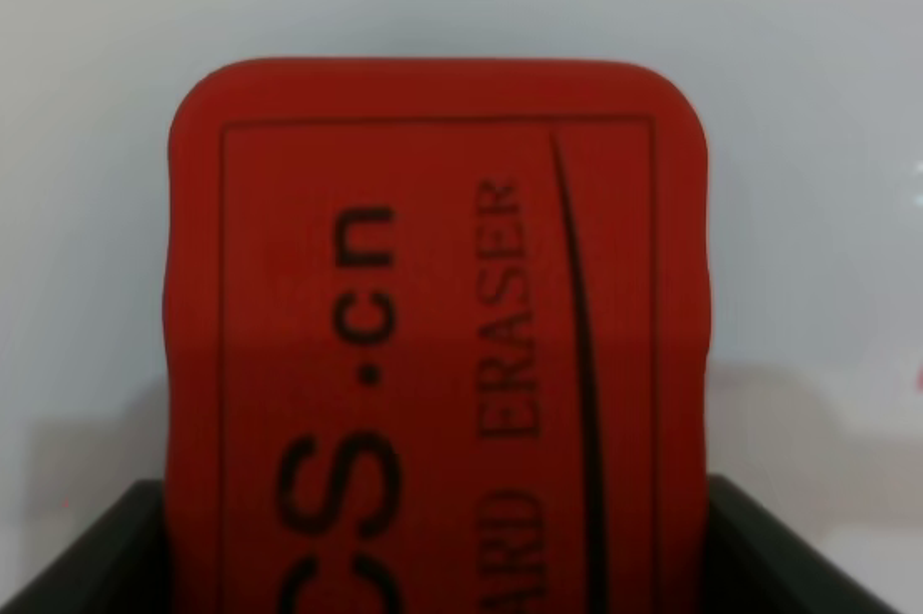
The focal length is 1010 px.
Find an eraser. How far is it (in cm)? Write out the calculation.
Pixel: (441, 349)
Opposite edges: (167, 363), (705, 363)
Size in the image = 705 - 167 = 538 px
Real size ~ 4.9 cm
Distance from the camera = focal length * real size / size in the image = 1010 * 4.9 / 538 = 9.2 cm
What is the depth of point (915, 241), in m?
0.130
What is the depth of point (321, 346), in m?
0.092
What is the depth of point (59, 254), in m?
0.126
